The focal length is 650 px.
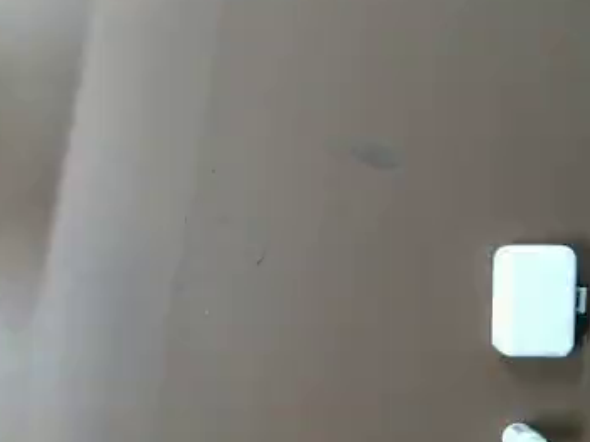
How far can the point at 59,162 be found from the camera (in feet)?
2.146

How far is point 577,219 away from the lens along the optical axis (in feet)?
2.185

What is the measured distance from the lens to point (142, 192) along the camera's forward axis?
655 mm

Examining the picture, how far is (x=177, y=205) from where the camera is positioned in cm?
65.6

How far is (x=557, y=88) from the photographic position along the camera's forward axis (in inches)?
26.37

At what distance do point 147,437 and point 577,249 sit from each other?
47.8 centimetres

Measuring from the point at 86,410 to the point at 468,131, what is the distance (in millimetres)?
480

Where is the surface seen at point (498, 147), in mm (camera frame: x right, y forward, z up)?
(203, 666, 73)

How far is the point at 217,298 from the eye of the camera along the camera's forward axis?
0.654 meters

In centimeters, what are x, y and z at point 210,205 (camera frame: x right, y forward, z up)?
(-8.5, 65.7, 1.4)

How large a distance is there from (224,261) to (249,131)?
0.132 metres

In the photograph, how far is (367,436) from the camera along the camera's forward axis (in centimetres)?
65.3

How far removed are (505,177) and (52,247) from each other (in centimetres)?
46.2

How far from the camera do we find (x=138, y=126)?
0.657m

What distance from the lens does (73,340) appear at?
2.129 ft

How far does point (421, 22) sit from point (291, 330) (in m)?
0.333

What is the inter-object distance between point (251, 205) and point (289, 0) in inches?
8.15

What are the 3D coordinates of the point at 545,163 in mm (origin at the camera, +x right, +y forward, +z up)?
(251, 667, 56)
